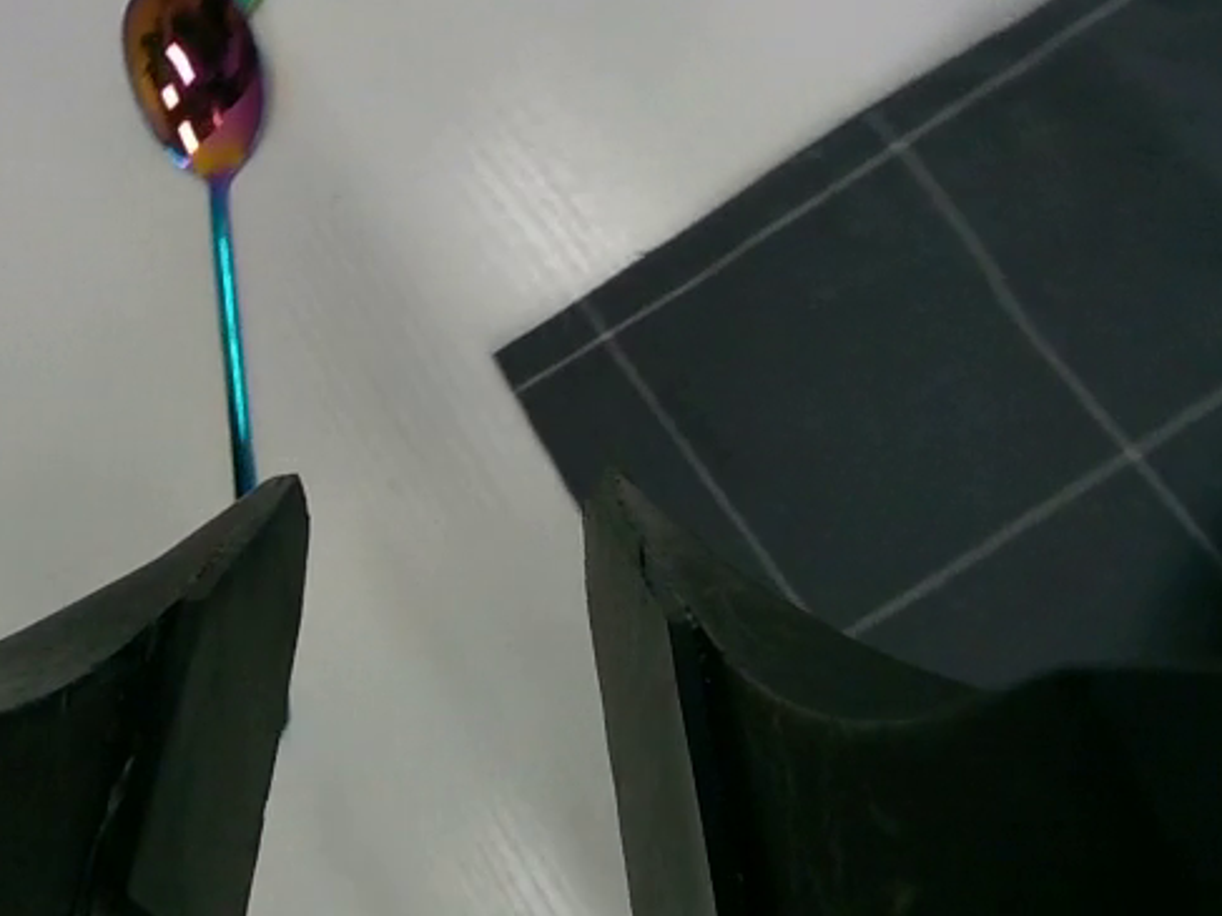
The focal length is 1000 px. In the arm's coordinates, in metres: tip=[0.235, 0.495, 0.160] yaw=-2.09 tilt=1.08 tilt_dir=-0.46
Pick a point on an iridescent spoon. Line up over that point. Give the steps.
Iridescent spoon: at (191, 58)
Spot straight below the gripper: (511, 524)
Gap right in the image ≈ -0.081 m
Gap up in the image ≈ 0.121 m
Image right, in the arm's axes = (cos(yaw), sin(yaw)) = (cos(-2.09), sin(-2.09)) = (-0.496, -0.868)
Image up, in the arm's axes = (-sin(yaw), cos(yaw)) = (0.868, -0.496)
Move = gap right × image right + gap up × image up = -0.081 × (-0.496, -0.868) + 0.121 × (0.868, -0.496) = (0.145, 0.010) m
Goal = tip + move = (0.235, 0.495) + (0.145, 0.010) = (0.380, 0.505) m
Distance to move = √(0.145² + 0.010²) = 0.145 m
Lined up before the move (within 0.02 m)? 0.145 ≥ 0.02, so no
